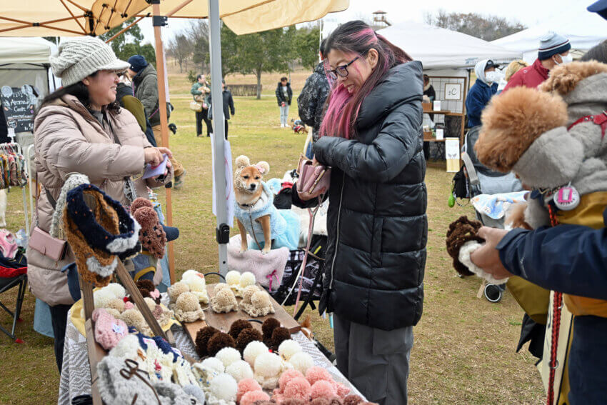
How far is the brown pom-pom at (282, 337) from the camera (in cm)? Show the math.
Endpoints: (270, 345), (289, 330)
True size ≈ 8.6 cm
Size in the image = √((289 - 270)² + (345 - 330)²) = 24 px
Focal length ≈ 470 px
Distance from the camera = focal length · true size / size in the image = 470 · 8.6 / 24 = 168.4 cm
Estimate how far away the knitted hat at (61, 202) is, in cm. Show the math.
Endpoints: (81, 174), (52, 236)
True size ≈ 18.6 cm
Size in the image = √((81 - 52)² + (236 - 174)²) = 68 px
Distance from the camera = focal length · true size / size in the image = 470 · 18.6 / 68 = 128.6 cm
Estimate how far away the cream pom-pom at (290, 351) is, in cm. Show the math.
Endpoints: (279, 355), (298, 342)
True size ≈ 7.7 cm
Size in the image = √((298 - 279)² + (355 - 342)²) = 23 px
Distance from the camera = focal length · true size / size in the image = 470 · 7.7 / 23 = 157.3 cm
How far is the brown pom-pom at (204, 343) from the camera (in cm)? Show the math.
Endpoints: (212, 326), (198, 356)
True size ≈ 12.1 cm
Size in the image = √((212 - 198)² + (356 - 326)²) = 33 px
Distance from the camera = focal length · true size / size in the image = 470 · 12.1 / 33 = 172.3 cm
